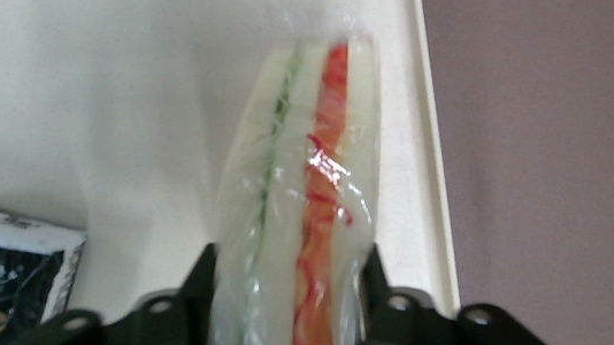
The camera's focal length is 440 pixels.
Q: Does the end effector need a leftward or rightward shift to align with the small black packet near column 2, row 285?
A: Left.
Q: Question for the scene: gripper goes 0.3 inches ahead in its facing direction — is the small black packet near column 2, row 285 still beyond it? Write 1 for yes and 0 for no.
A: 1
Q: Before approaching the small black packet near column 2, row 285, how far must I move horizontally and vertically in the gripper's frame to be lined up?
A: Left: 4.7 inches, down: 0.8 inches.
